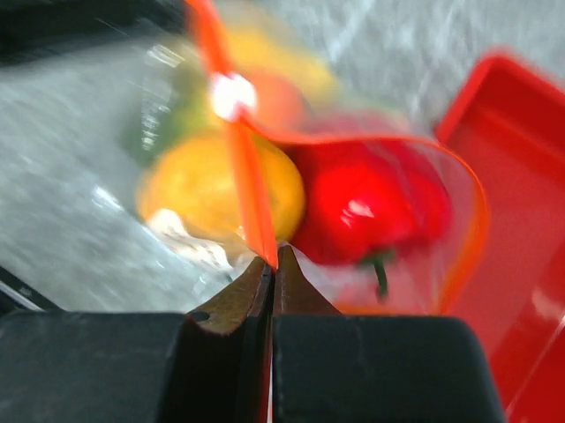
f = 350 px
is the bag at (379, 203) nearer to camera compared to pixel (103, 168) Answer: Yes
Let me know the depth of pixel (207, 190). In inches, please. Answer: 5.8
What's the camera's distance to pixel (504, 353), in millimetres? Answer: 423
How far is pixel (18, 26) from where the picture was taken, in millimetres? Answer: 133
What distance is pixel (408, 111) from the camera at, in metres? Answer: 0.414
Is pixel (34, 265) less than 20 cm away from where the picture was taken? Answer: No
